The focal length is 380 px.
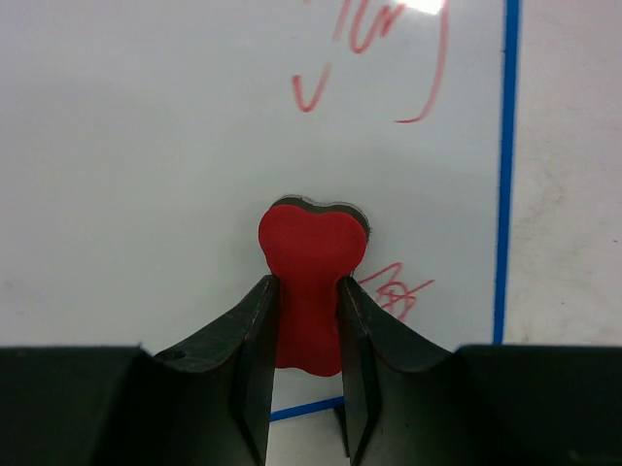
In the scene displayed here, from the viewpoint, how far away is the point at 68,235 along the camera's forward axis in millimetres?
142

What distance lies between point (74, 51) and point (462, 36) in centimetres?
13.1

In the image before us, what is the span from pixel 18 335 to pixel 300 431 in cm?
14.5

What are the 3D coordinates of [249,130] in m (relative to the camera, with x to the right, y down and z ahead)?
(-0.021, -0.036, 0.137)

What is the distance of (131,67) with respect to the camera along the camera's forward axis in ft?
0.409

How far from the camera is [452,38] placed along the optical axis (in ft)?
0.443

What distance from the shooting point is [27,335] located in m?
0.155

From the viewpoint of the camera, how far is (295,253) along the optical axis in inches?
5.30

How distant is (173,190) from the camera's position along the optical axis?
0.141 metres

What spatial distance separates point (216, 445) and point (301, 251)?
79 mm

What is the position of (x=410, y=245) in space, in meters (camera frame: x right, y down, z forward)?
(0.044, 0.006, 0.164)

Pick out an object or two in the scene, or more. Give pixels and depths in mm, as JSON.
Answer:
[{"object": "red scribbles", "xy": [397, 289], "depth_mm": 172}]

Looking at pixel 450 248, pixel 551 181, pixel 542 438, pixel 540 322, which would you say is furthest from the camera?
pixel 551 181

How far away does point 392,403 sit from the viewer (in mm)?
50

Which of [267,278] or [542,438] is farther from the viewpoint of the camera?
[267,278]

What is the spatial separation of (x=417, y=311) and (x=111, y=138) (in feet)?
0.478

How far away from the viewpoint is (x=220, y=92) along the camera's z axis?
13.1cm

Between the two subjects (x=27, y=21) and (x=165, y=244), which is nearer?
(x=27, y=21)
